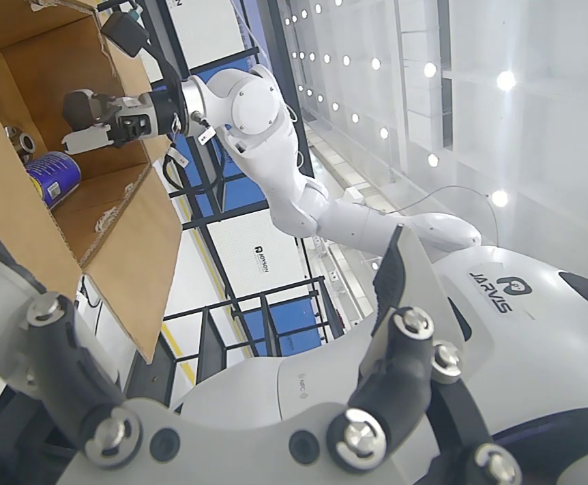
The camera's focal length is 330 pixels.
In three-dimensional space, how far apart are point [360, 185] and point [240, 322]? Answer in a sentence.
A straight line from point [360, 185] to point [240, 322] would be 4.37 m long.
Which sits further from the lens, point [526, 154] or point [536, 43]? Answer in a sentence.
Looking at point [536, 43] and point [526, 154], the one further back is point [526, 154].
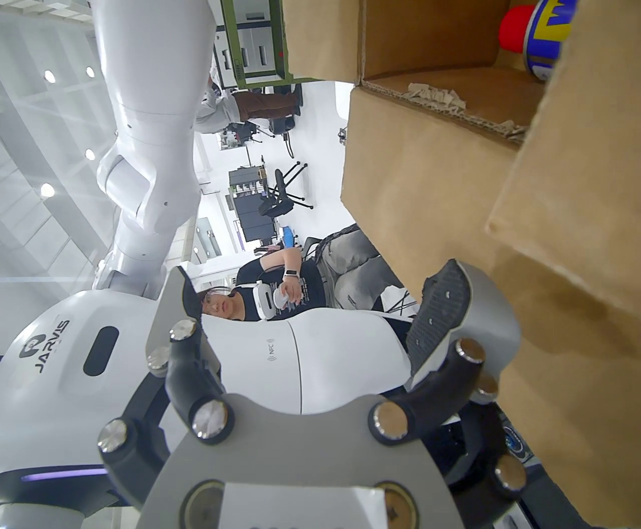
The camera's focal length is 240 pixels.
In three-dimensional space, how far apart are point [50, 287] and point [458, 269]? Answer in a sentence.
A straight line from point [50, 287] to point [458, 269] would be 5.51 m long.
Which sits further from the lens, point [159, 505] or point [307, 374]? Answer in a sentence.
Looking at point [307, 374] and point [159, 505], the one further back is point [307, 374].
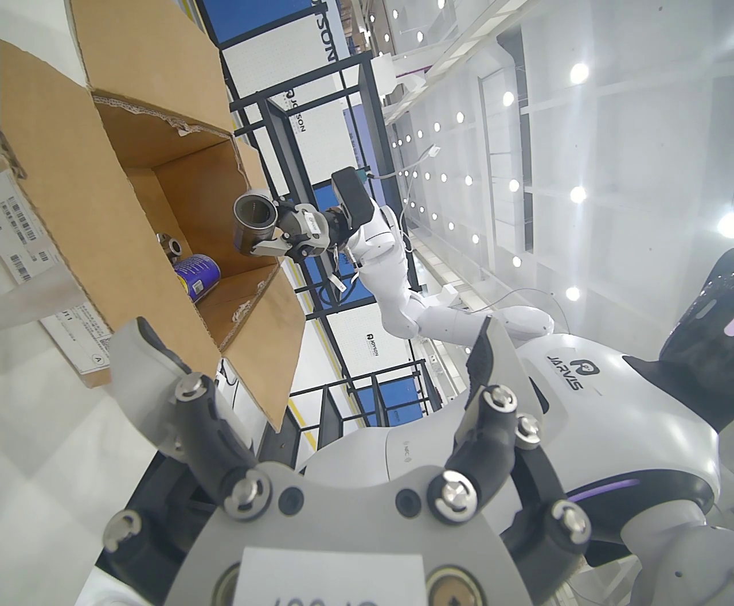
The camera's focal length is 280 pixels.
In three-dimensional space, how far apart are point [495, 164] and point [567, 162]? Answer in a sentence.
A straight line from point [495, 164] to point [567, 162] would be 1.30 m long.
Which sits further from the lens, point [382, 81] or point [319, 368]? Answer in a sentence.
Looking at point [319, 368] and point [382, 81], the one further back is point [382, 81].
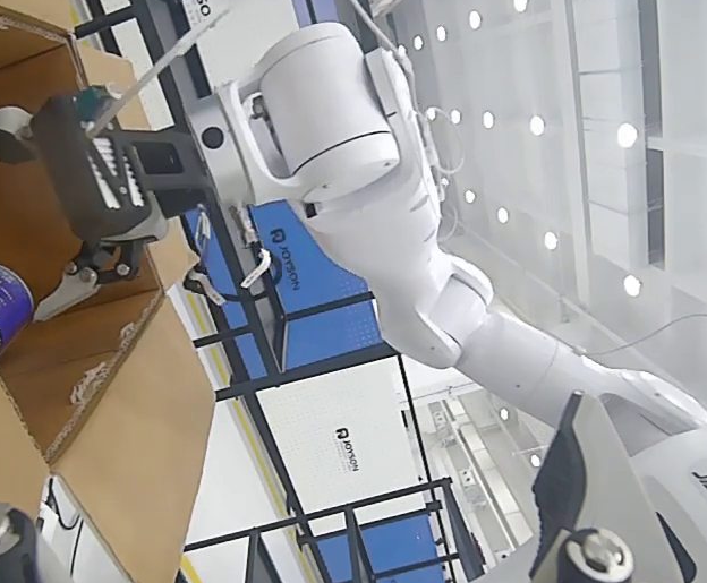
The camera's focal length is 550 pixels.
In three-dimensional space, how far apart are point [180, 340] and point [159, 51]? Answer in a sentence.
A straight line from point [180, 340] to point [159, 51] would be 0.63 m long.
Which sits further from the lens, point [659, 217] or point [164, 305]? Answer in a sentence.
Looking at point [164, 305] and point [659, 217], the one further back is point [659, 217].
